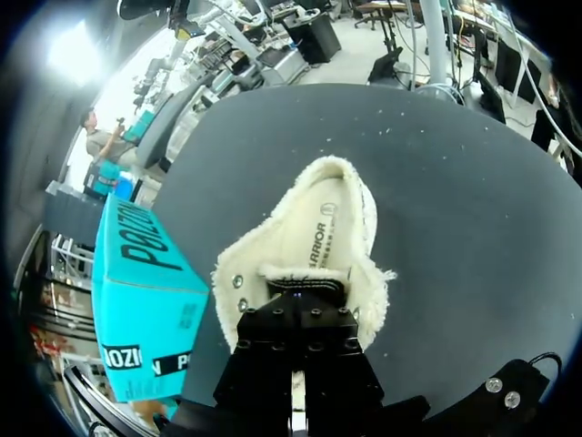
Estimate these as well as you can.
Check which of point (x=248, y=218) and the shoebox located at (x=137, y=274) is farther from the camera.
point (x=248, y=218)
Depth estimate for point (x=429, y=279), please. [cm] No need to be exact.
14
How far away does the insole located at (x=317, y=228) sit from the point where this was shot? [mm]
161
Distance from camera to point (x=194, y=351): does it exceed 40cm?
no
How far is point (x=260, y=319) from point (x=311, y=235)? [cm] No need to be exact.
9
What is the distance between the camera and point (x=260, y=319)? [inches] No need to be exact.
3
